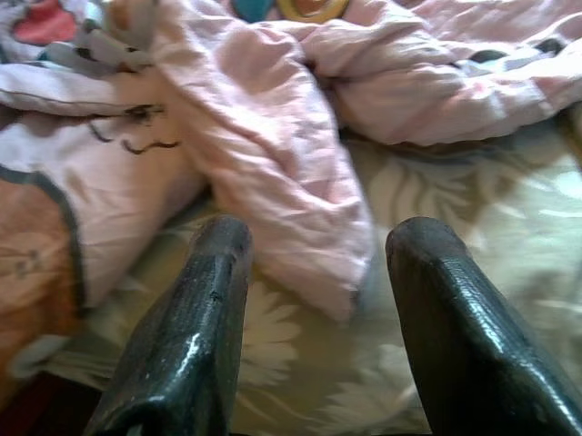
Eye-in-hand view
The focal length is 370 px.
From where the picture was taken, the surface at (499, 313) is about 5.8 centimeters away.
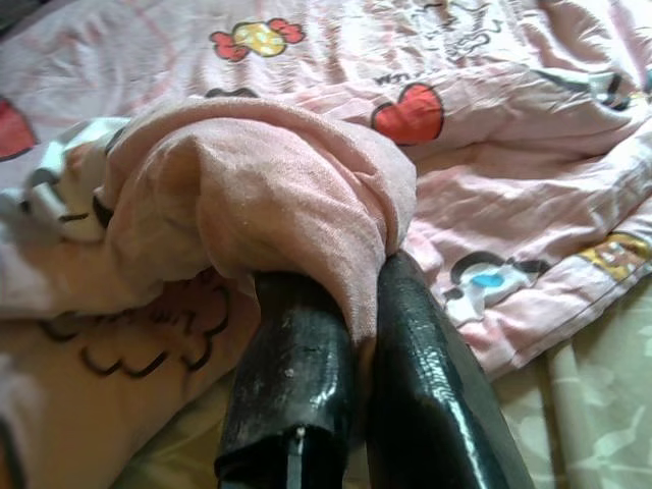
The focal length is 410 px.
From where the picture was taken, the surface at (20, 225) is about 29.5 centimeters away.
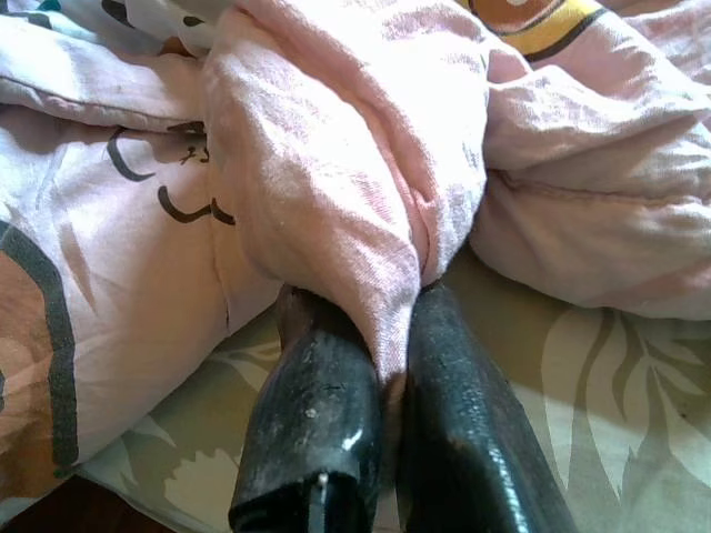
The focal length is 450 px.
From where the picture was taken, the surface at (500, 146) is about 16.2 centimeters away.
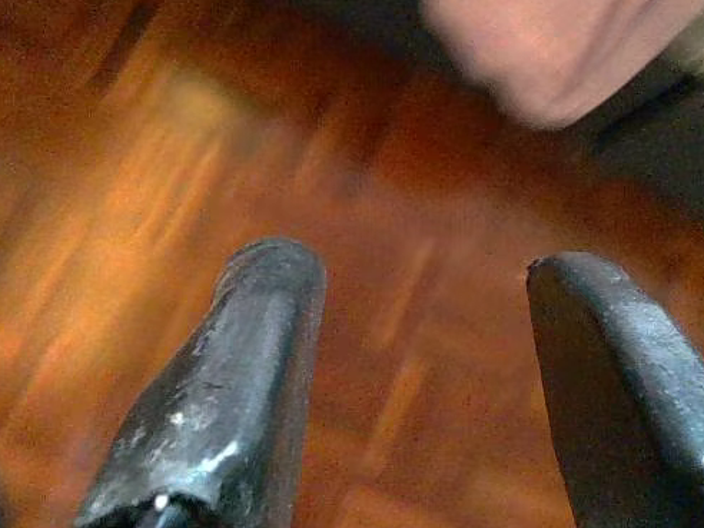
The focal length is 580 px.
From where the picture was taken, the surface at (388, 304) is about 68.8 centimeters away.
